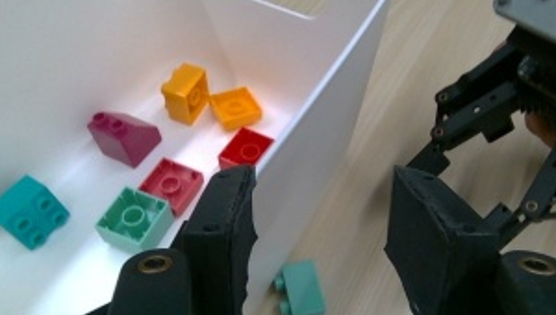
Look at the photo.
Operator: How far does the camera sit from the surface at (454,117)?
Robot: 23.1 centimeters
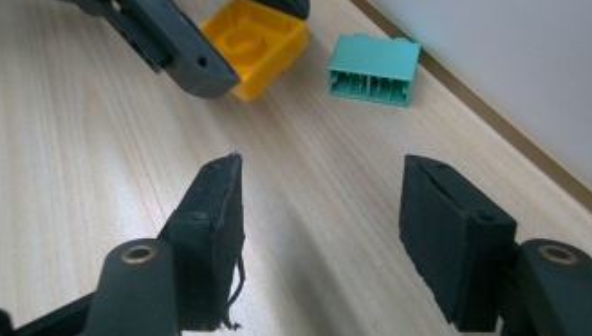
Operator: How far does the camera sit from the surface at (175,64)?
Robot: 11.7 centimeters
